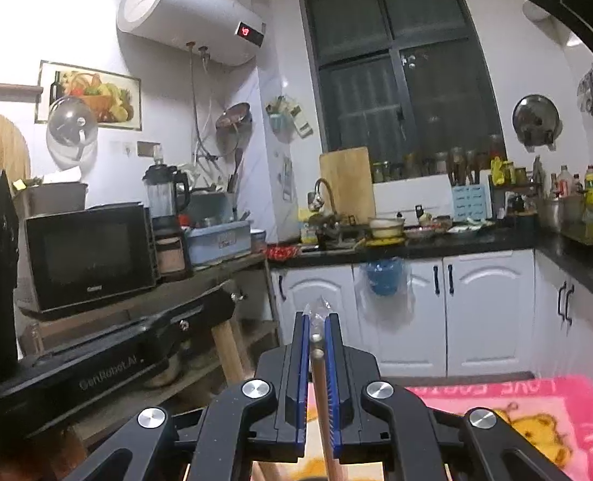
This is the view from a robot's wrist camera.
1. Is the gap between the camera and point (294,274) smaller than 0.91 m? Write 1 for yes and 0 for no.
0
2. Range to point (455,111)? Roughly is fine.
1.8 m
3. Along the viewing direction, how far away is point (181,118)? Roughly is fine.
1.7 m
4. How far is point (311,49) from where the picture was taken? Roughly is fine.
2.1 m
